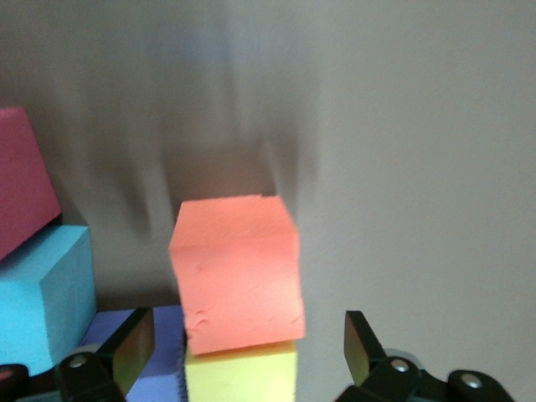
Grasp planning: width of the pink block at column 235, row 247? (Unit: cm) around 5 cm
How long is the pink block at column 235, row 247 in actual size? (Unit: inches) around 3 in
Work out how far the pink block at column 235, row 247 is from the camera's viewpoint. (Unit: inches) around 6 in
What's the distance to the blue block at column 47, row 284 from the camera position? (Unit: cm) around 15 cm
